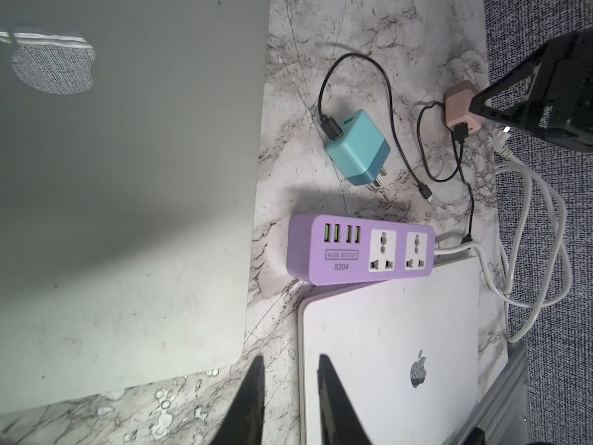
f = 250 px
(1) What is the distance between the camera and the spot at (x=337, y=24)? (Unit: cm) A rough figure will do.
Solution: 22 cm
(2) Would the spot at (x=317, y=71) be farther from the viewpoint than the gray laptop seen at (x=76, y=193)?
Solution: Yes
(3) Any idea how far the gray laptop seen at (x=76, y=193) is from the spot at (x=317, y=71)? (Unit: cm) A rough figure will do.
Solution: 19 cm
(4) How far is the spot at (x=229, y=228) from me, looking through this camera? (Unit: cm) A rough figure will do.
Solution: 16 cm
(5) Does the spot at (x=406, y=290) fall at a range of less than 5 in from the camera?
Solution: No
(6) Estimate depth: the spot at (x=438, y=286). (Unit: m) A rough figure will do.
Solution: 0.30 m
